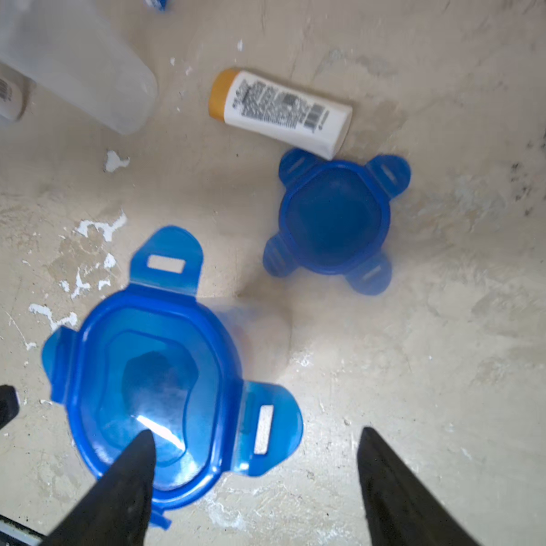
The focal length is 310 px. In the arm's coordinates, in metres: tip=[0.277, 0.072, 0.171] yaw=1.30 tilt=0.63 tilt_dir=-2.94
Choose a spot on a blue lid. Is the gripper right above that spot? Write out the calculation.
Blue lid: pixel (333, 219)
Spot straight below the gripper: (274, 419)
Gap right in the picture ≈ 0.015 m
Gap up in the picture ≈ 0.103 m
Picture right, in the arm's axes = (cos(yaw), sin(yaw)) = (cos(1.30), sin(1.30)) = (0.267, 0.964)
Picture up, in the arm's axes = (-sin(yaw), cos(yaw)) = (-0.964, 0.267)
Move = gap right × picture right + gap up × picture up = 0.015 × (0.267, 0.964) + 0.103 × (-0.964, 0.267) = (-0.095, 0.042) m
Goal = tip + move = (0.277, 0.072) + (-0.095, 0.042) = (0.182, 0.114) m
Distance to move = √((-0.095)² + 0.042²) = 0.104 m
Lined up (within 0.02 m)? 0.104 ≥ 0.02, so no
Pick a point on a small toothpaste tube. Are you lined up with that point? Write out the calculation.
Small toothpaste tube: pixel (251, 103)
Spot straight below the gripper: (274, 419)
Gap right in the picture ≈ -0.048 m
Gap up in the picture ≈ 0.191 m
Picture right, in the arm's axes = (cos(yaw), sin(yaw)) = (cos(1.30), sin(1.30)) = (0.267, 0.964)
Picture up, in the arm's axes = (-sin(yaw), cos(yaw)) = (-0.964, 0.267)
Move = gap right × picture right + gap up × picture up = -0.048 × (0.267, 0.964) + 0.191 × (-0.964, 0.267) = (-0.197, 0.005) m
Goal = tip + move = (0.277, 0.072) + (-0.197, 0.005) = (0.080, 0.077) m
Distance to move = √((-0.197)² + 0.005²) = 0.197 m
Lined up (within 0.02 m)? 0.197 ≥ 0.02, so no
